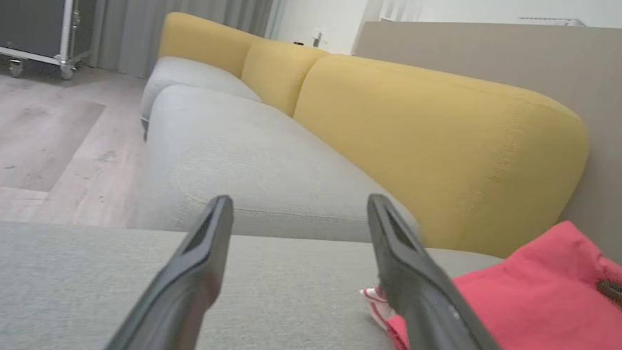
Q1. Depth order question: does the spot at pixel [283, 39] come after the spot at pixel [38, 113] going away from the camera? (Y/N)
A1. Y

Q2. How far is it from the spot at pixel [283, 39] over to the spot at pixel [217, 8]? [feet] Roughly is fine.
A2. ~3 feet

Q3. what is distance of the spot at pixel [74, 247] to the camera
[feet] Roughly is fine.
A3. ~1 foot

